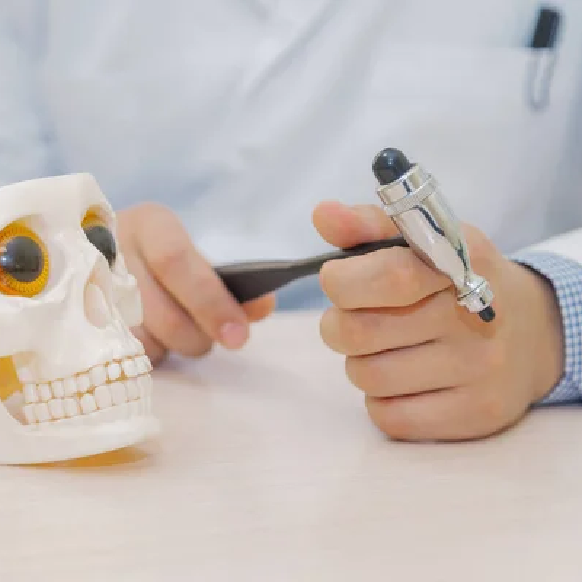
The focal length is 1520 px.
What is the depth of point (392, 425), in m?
0.613
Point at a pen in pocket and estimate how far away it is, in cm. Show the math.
Location: (543, 57)
Opposite edges: (536, 108), (549, 9)
Span in the image = √((549 − 536)² + (108 − 9)²) = 100 px
Real span ≈ 5.8 cm
Distance = focal length × real span / span in the image = 1520 × 5.8 / 100 = 88.2 cm
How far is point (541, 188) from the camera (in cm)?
92.2
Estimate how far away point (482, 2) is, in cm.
87.4
